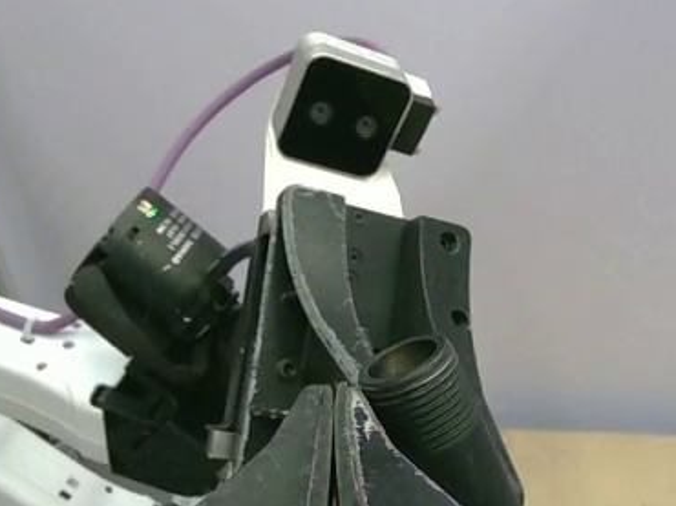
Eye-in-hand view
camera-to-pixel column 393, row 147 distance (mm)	284
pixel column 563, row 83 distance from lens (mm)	581
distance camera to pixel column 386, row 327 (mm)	253
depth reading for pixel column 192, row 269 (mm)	308
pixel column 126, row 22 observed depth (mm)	591
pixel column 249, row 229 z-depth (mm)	691
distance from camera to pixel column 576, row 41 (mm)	562
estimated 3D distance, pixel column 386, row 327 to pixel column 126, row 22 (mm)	439
